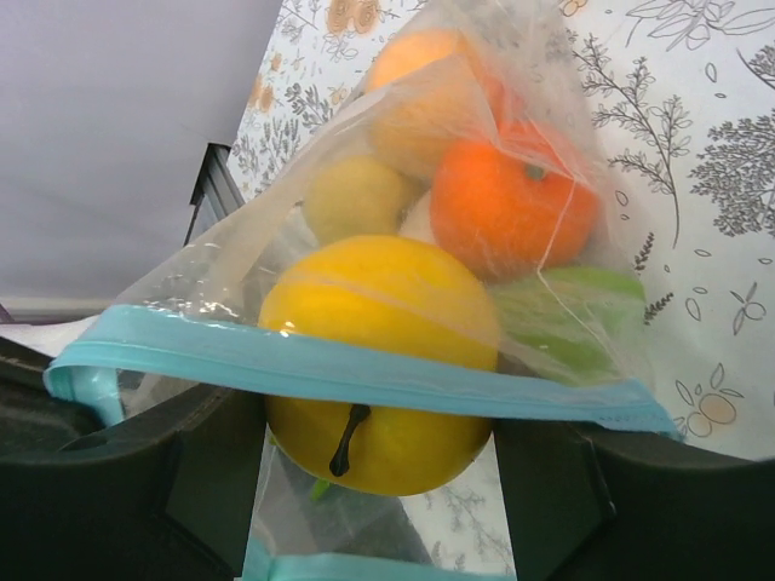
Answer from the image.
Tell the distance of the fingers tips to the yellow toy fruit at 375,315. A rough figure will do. 4cm
